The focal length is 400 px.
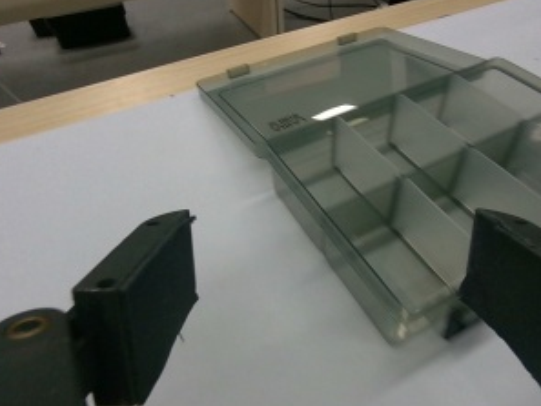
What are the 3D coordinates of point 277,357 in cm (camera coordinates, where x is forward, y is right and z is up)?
(21.5, 0.4, -8.5)

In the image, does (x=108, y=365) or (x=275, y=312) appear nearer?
(x=108, y=365)

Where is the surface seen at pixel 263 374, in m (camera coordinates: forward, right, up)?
(0.212, -0.004, -0.092)

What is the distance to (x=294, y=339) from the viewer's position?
21.8 cm

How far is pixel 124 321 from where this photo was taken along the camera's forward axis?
0.07 meters

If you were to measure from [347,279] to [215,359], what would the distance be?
0.09 meters

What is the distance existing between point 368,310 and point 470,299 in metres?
0.11

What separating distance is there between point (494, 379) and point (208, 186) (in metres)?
0.24

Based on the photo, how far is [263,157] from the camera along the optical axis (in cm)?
31.6

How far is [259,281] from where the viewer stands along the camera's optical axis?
0.829 feet

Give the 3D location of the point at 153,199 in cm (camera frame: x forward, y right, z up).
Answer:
(35.2, -10.0, 0.3)

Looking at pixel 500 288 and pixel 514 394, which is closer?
pixel 500 288

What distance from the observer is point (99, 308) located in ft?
0.22

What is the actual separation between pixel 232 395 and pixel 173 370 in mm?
43

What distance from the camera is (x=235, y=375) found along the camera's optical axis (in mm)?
217

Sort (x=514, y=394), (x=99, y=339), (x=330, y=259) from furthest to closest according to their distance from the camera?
1. (x=330, y=259)
2. (x=514, y=394)
3. (x=99, y=339)

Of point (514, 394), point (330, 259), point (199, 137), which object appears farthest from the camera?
point (199, 137)

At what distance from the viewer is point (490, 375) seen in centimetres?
16.8

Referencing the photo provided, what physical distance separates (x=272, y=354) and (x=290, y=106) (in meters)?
0.23

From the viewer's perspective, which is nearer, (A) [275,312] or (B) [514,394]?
(B) [514,394]

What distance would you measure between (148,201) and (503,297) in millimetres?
313

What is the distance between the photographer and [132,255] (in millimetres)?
76

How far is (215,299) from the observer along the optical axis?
257 mm
